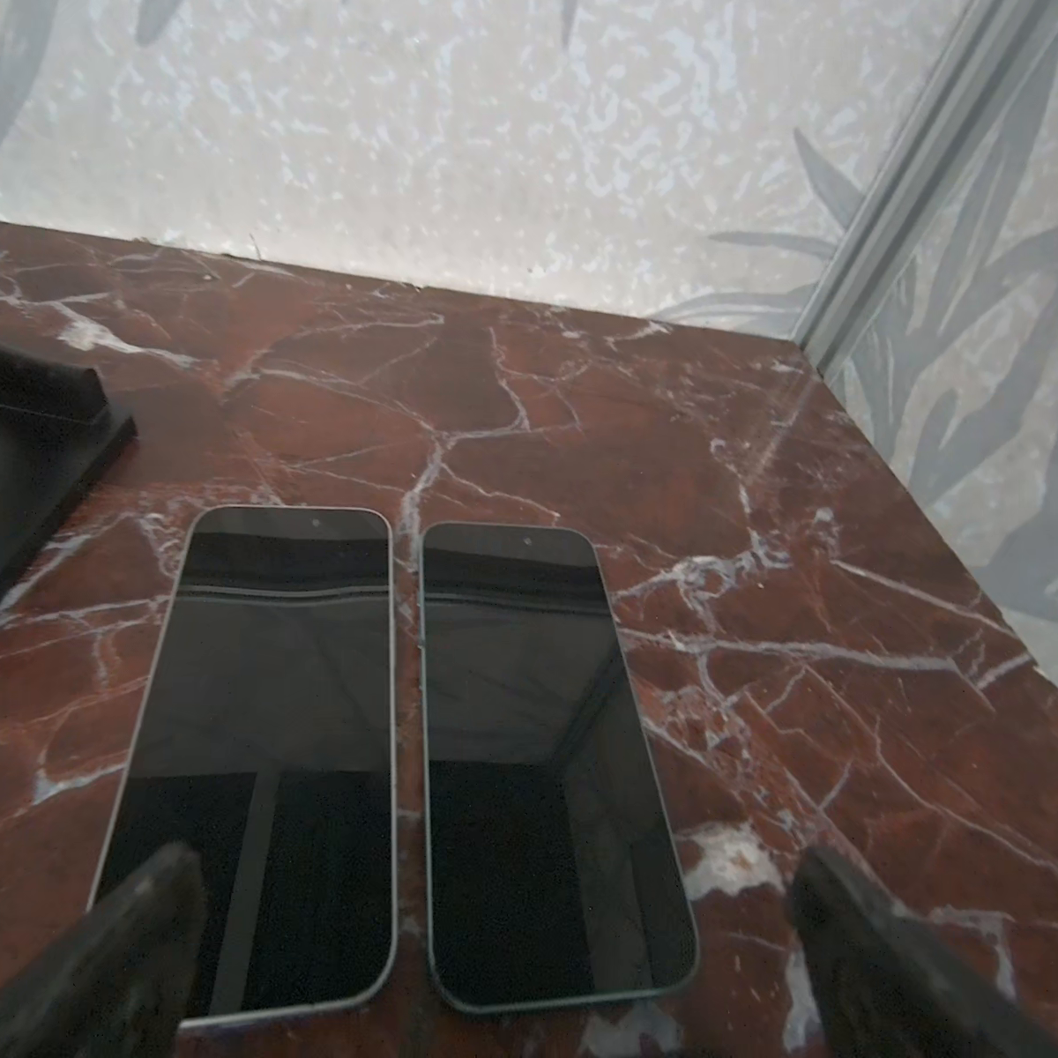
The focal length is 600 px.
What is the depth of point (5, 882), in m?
0.144
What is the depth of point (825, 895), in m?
0.084
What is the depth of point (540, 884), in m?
0.159
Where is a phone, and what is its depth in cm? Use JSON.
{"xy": [560, 916], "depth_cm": 15.4}
